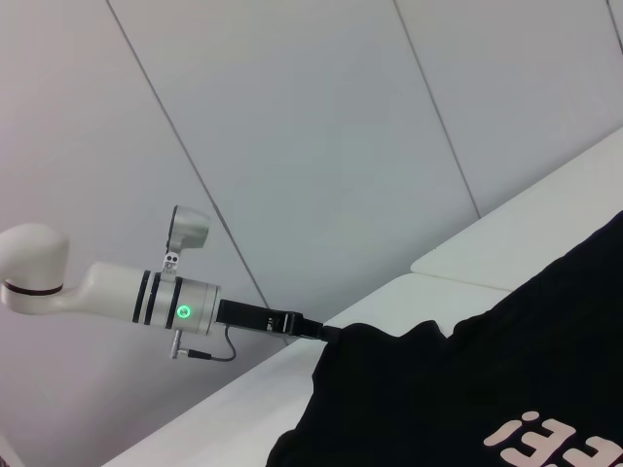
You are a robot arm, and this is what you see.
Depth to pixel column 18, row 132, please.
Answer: 29.6 inches
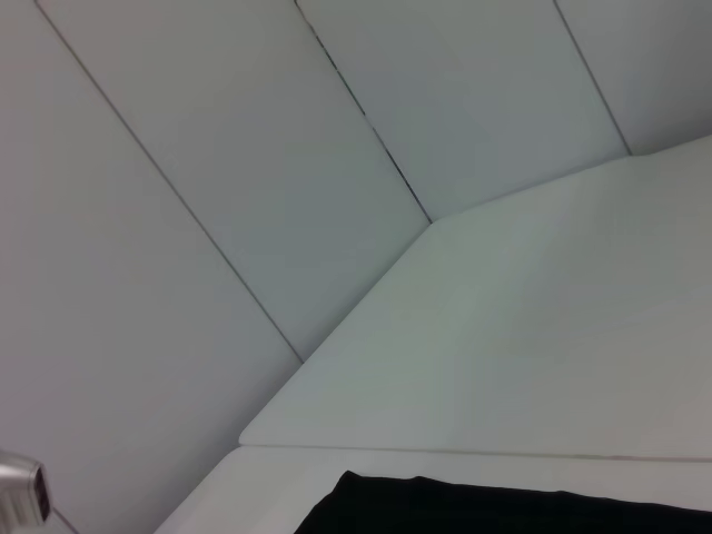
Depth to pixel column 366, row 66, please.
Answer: 44.9 inches
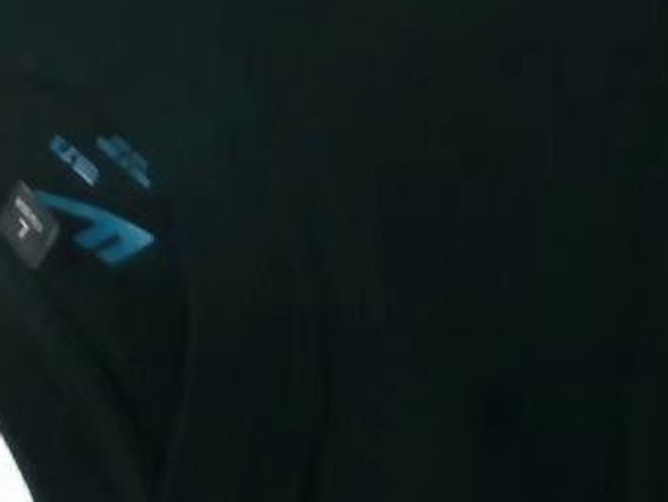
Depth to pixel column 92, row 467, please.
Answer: 10.1 inches
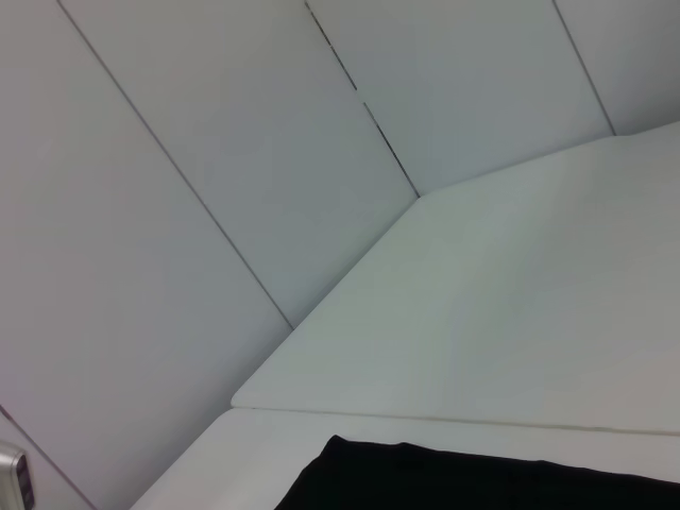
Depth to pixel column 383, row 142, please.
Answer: 47.1 inches
